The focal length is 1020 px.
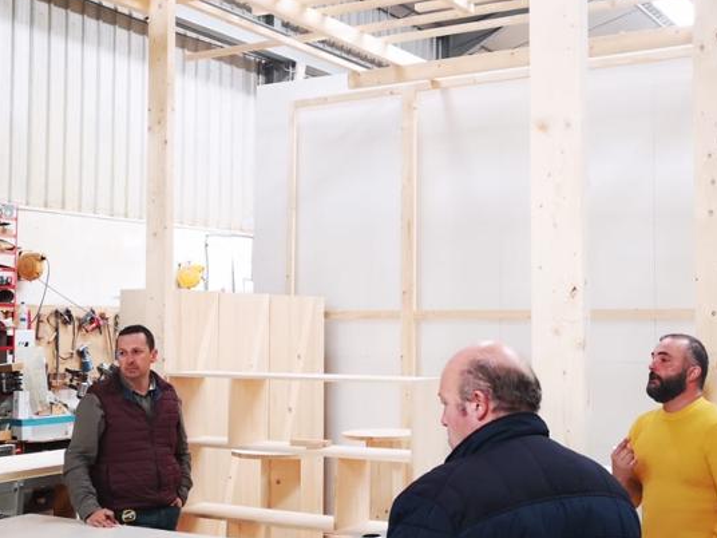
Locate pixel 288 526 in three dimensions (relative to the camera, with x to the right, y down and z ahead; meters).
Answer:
(-0.39, 1.44, 5.74)

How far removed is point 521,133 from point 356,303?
194 cm

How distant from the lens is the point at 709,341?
444 centimetres

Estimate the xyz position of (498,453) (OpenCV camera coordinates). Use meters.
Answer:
(0.29, 0.39, 2.13)

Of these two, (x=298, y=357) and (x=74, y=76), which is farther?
(x=74, y=76)

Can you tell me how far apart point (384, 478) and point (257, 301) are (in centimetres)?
187

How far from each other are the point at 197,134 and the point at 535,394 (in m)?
11.1

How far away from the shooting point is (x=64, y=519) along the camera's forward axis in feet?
15.7

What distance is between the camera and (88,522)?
181 inches

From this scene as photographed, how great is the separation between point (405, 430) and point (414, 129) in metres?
2.40

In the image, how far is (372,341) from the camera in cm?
830

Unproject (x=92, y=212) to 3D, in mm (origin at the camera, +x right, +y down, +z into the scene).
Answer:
(-2913, -627, 11352)

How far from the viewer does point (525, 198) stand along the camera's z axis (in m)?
7.67

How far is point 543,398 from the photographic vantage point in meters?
3.25

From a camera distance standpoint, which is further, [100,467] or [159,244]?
[159,244]

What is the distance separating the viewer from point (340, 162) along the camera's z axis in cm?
857

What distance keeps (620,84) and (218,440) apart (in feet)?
12.4

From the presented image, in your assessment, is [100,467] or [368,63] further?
[368,63]

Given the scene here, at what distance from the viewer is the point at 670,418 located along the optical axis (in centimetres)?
378

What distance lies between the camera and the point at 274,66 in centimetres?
1385

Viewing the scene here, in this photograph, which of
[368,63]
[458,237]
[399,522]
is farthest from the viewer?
[368,63]

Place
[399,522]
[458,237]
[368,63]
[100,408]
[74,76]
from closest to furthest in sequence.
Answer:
[399,522], [100,408], [458,237], [74,76], [368,63]

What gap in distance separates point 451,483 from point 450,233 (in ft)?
19.6
